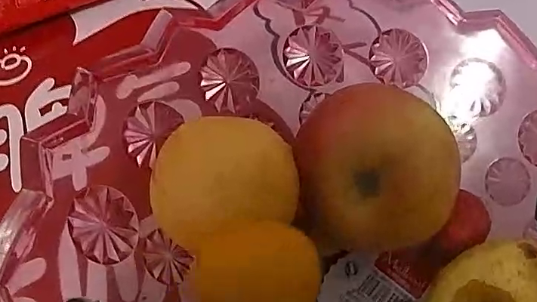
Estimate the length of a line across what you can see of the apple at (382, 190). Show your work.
Physical span ~ 6.3 cm
Opposite edges: (365, 83), (392, 249)
Apparent span = sqrt((392 - 365)**2 + (249 - 83)**2) = 168 px
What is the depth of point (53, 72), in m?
0.27
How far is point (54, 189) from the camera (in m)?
0.15
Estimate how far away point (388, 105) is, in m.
0.16
